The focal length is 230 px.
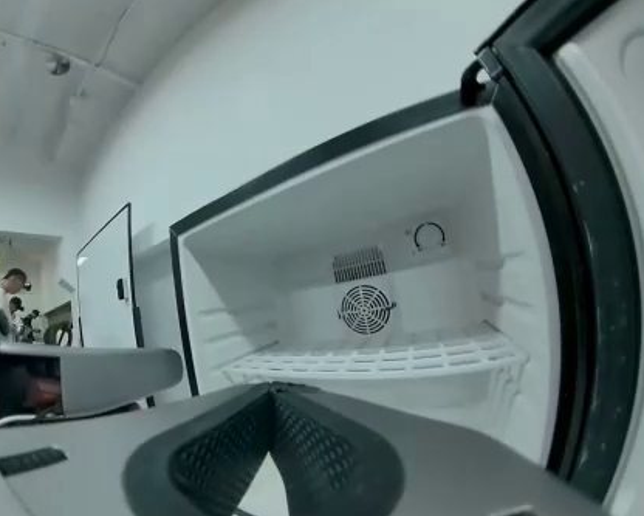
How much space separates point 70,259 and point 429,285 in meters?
3.30

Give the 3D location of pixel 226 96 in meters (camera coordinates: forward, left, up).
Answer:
(0.962, 0.432, 0.808)

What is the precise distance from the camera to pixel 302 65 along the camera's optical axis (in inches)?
31.64

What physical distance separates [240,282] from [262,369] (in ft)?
0.50

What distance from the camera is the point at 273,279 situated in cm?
45.1

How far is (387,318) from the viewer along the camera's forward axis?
0.37 meters

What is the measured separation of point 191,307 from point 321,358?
0.18 metres

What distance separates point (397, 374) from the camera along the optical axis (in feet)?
0.67

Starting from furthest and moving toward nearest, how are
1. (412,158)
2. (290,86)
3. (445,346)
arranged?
(290,86)
(445,346)
(412,158)

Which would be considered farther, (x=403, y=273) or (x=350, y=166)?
(x=403, y=273)

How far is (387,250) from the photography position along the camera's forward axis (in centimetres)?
38.1

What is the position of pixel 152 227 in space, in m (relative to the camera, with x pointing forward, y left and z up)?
(1.076, 0.931, 0.184)

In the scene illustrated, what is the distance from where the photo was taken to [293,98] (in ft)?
2.62

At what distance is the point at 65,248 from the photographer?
1.69 metres

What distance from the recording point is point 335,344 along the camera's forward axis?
40.2 centimetres

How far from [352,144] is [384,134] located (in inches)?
1.13

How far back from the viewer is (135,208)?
1.20m

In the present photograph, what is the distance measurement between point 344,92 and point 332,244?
0.61 meters

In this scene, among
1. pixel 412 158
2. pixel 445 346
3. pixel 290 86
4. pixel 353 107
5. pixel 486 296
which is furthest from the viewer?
pixel 290 86

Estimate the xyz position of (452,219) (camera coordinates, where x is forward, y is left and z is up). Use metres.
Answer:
(0.339, -0.196, 0.057)

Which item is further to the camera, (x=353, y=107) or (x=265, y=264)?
(x=353, y=107)

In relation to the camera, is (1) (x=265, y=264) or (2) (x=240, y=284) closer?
(2) (x=240, y=284)

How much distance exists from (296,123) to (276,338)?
73.0cm
